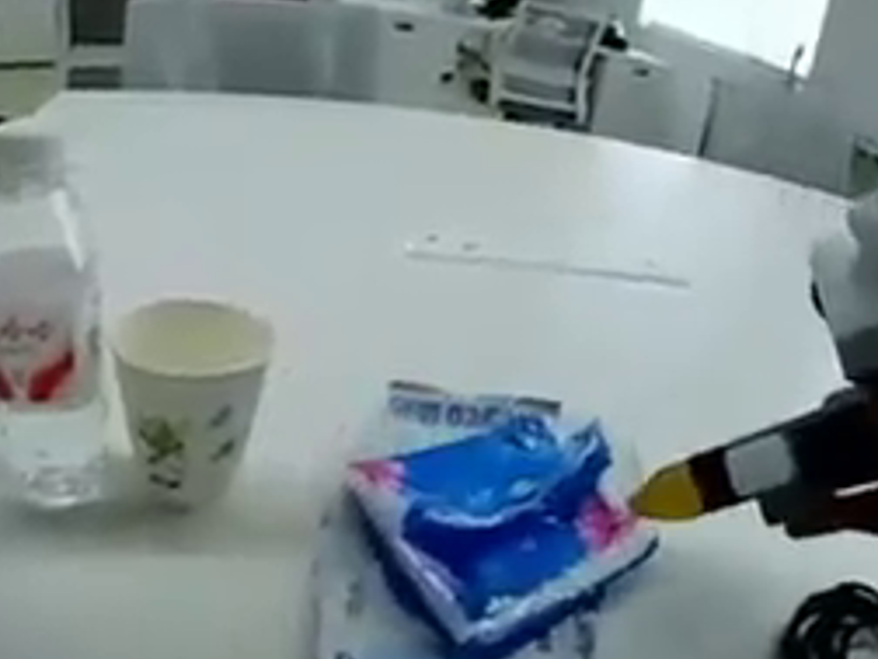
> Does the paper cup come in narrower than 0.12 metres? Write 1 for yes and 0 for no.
1
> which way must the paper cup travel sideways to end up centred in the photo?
Right.
